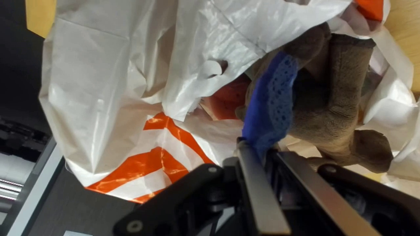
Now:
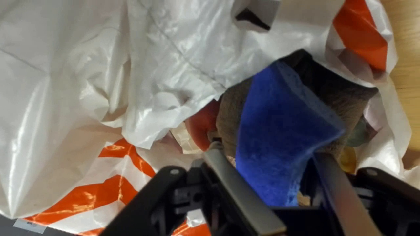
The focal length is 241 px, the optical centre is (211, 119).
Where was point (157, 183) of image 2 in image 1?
on the gripper
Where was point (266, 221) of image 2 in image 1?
on the gripper
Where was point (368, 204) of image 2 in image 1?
on the gripper
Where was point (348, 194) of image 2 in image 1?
on the gripper
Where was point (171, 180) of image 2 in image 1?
on the gripper
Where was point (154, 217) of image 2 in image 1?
on the gripper
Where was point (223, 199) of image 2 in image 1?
on the gripper
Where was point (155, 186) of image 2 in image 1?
on the gripper
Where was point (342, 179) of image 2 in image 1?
on the gripper
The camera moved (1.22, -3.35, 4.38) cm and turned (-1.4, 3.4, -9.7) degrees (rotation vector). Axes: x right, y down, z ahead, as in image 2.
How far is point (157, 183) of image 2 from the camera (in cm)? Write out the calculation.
Match in image 1: it moves with the camera, so can't triangulate
Depth by eye ≈ 10.4 cm
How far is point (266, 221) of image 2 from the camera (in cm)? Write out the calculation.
Match in image 1: it moves with the camera, so can't triangulate
Depth by eye ≈ 7.5 cm
